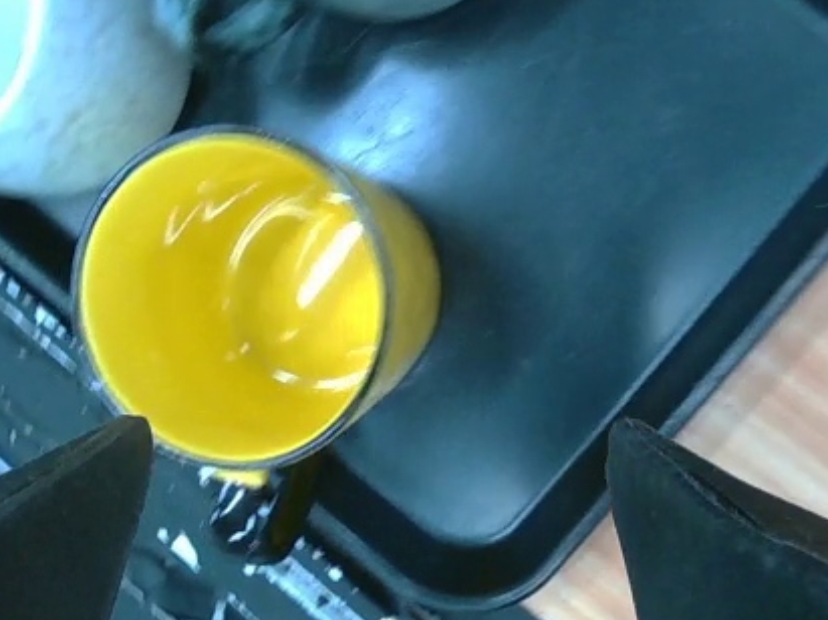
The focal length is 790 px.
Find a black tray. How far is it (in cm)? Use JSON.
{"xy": [645, 131], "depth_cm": 25.3}
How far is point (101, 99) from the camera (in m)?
0.23
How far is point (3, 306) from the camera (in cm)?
31.3
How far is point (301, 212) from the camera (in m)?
0.27
